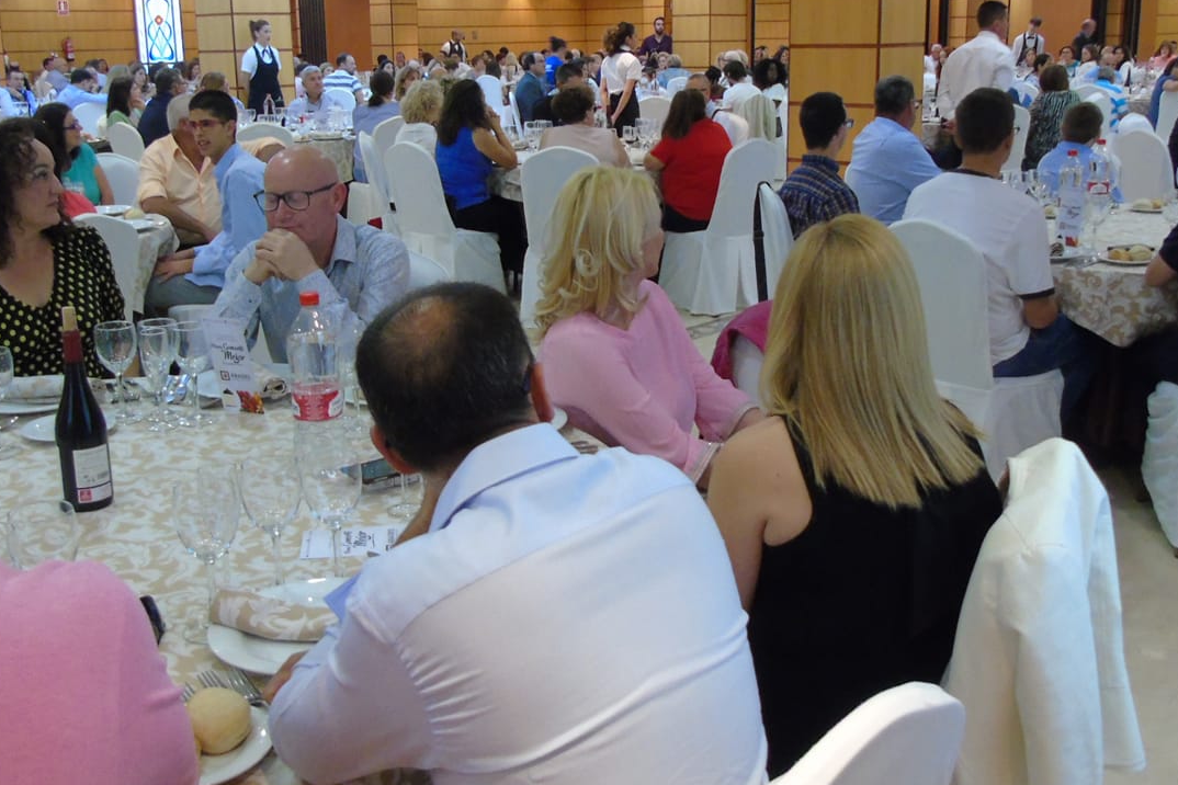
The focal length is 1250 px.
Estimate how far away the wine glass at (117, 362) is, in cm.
258.0
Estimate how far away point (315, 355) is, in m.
2.131
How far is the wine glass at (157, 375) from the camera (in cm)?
255.7
